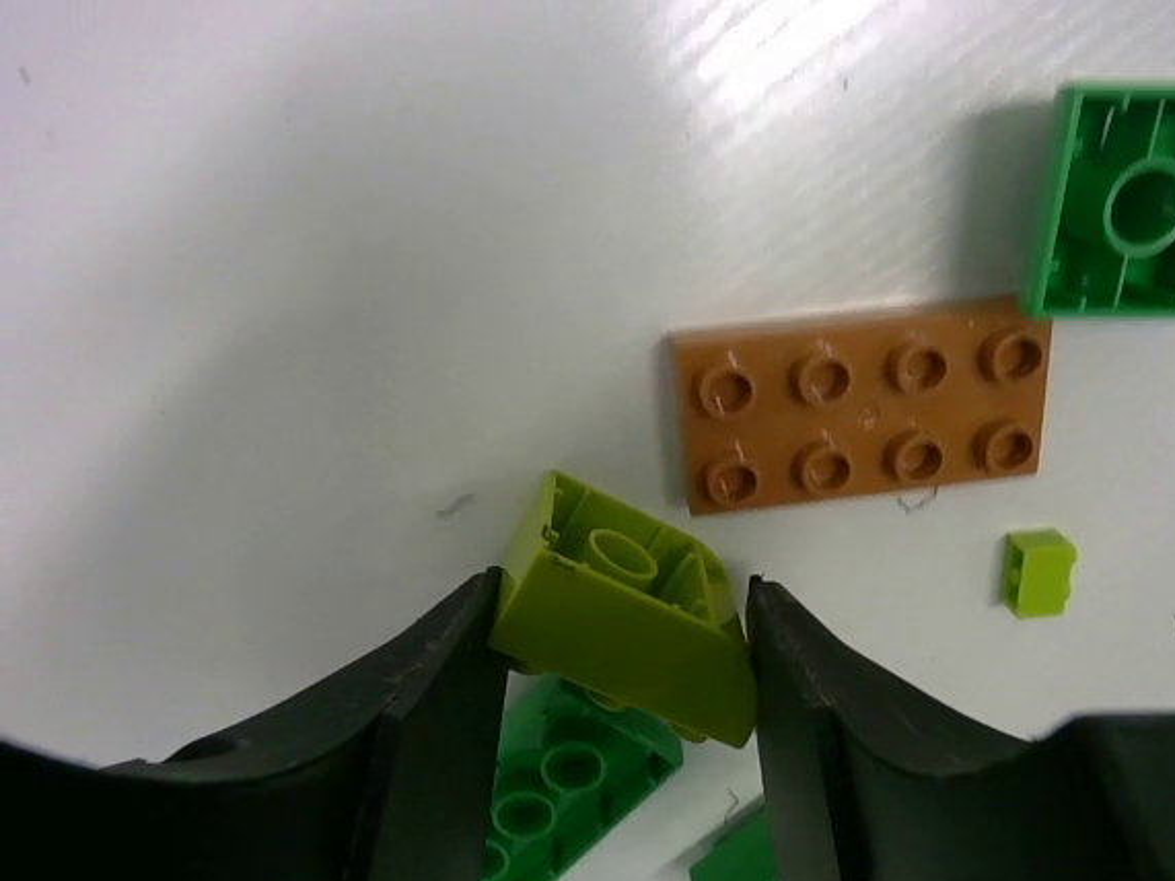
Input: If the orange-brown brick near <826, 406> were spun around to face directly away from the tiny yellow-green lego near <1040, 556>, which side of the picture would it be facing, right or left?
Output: left
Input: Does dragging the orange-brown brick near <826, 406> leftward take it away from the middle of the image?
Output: no
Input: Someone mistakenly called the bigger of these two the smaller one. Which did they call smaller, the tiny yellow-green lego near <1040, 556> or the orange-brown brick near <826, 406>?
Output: the orange-brown brick
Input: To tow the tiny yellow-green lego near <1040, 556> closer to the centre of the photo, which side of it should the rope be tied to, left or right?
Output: left
